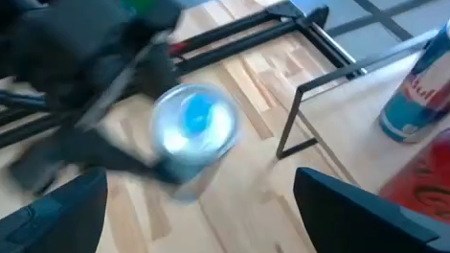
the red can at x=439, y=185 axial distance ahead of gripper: 99 mm
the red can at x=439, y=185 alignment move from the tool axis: 176 mm to the right and 58 mm down
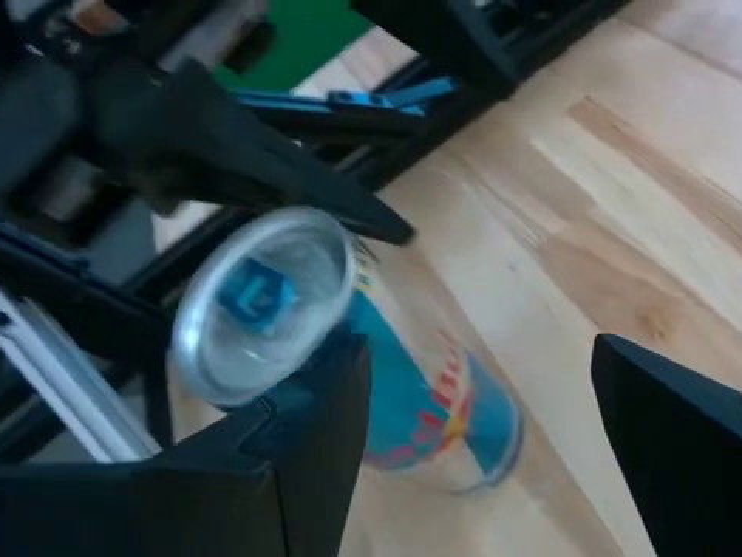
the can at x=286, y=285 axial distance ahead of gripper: 18 mm
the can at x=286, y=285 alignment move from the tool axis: 50 mm to the left and 11 mm up
